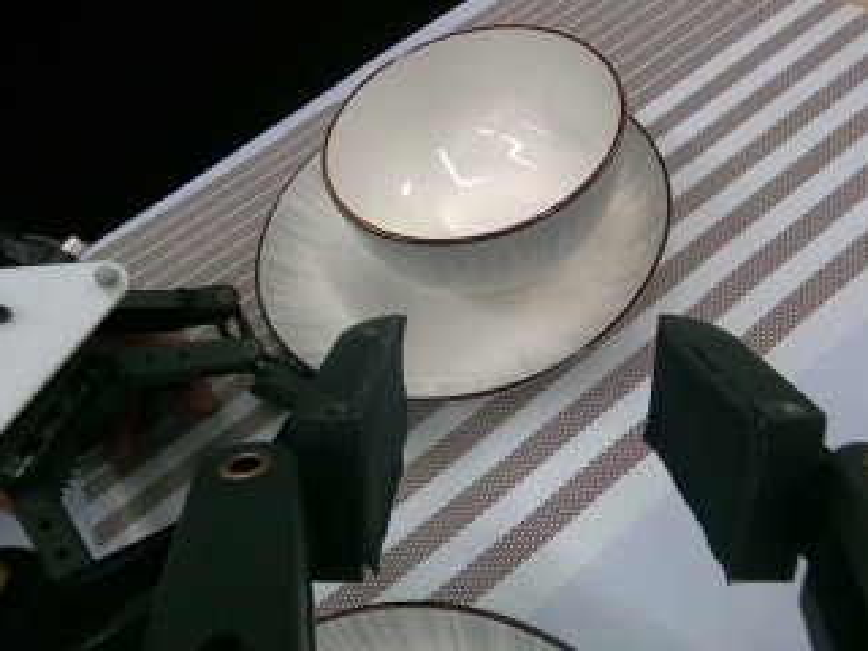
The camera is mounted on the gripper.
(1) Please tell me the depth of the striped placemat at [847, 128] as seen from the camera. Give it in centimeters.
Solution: 27.0 centimeters
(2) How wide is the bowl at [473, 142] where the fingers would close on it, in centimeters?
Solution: 11.1 centimeters
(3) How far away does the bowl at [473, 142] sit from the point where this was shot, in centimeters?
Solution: 26.5 centimeters
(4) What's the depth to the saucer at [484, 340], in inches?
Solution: 9.5 inches
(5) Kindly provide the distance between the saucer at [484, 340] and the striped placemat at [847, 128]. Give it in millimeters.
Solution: 196 millimeters
